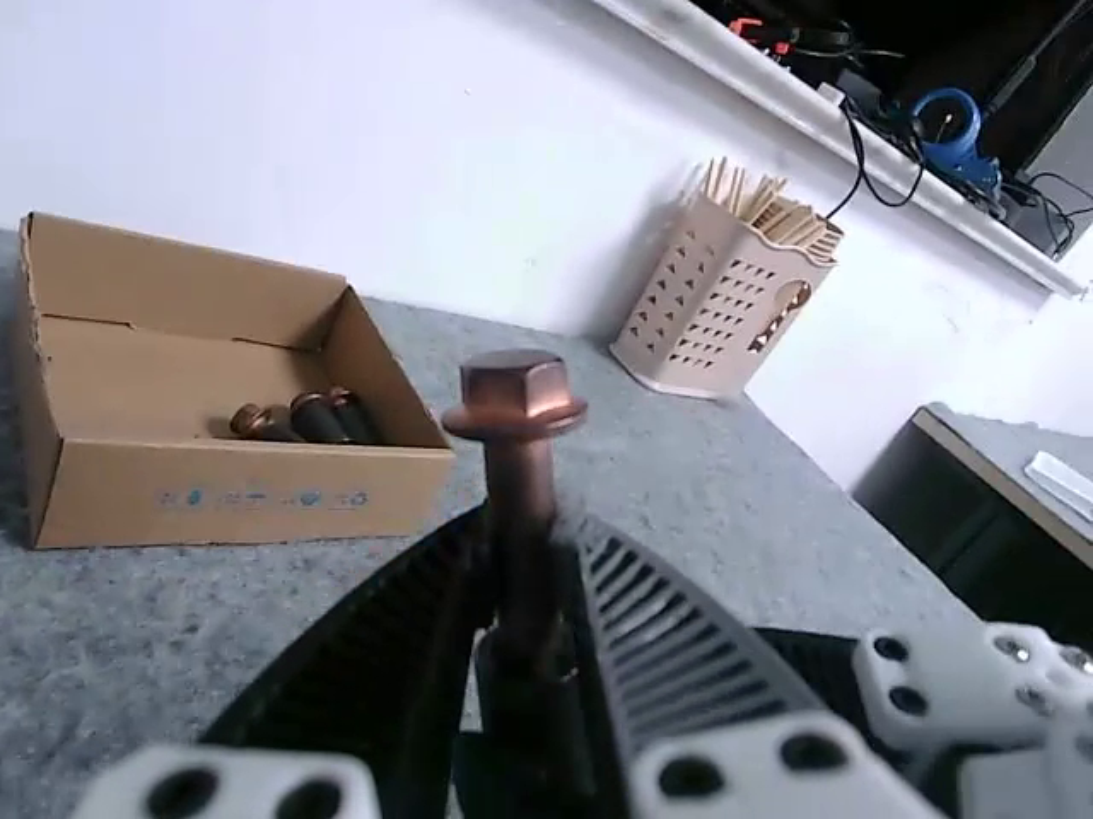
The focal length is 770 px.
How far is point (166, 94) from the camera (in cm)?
40.6
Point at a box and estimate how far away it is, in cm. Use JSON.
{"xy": [146, 336], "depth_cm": 38.5}
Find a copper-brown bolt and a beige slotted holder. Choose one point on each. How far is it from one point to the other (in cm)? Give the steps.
Copper-brown bolt: pixel (518, 400), depth ≈ 11.3 cm
Beige slotted holder: pixel (726, 290), depth ≈ 65.4 cm
Offset in the image plane ≈ 18.5 cm
Depth offset = 65.4 - 11.3 = 54.1 cm
Total distance = √(offset in the image plane² + depth offset²) = √(18.5² + 54.1²) = 57.2 cm
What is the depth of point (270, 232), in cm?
48.4
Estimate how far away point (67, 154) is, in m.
0.399
